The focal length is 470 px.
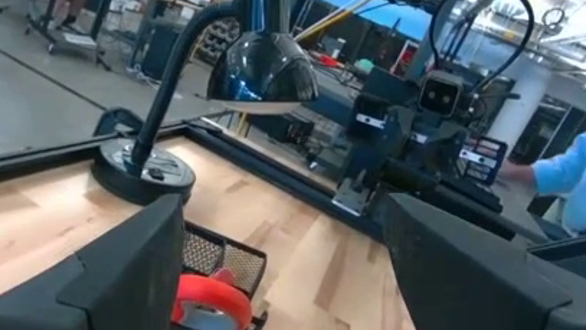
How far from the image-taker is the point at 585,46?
395.5cm

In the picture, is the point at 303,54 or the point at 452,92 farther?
the point at 452,92

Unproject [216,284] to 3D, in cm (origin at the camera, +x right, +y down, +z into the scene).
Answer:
(-3.1, 4.8, 18.9)

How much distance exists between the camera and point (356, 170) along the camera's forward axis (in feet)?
2.549

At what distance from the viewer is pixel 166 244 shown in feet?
0.286

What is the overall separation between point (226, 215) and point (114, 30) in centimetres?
391.7

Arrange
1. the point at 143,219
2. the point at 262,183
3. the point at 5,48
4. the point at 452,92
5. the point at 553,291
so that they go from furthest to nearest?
the point at 5,48 > the point at 262,183 > the point at 452,92 > the point at 143,219 > the point at 553,291

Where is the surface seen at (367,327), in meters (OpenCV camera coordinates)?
(0.073, 0.162, 0.490)

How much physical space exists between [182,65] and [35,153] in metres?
0.190

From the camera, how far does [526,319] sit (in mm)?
66

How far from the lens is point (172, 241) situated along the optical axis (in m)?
0.090

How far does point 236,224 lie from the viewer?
56.5 cm

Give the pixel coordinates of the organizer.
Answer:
[212,265]

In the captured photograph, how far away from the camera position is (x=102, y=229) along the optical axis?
427 millimetres

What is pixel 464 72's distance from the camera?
0.591 meters

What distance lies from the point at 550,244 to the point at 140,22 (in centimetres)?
389.1

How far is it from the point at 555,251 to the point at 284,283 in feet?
1.423

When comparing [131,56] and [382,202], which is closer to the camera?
[382,202]
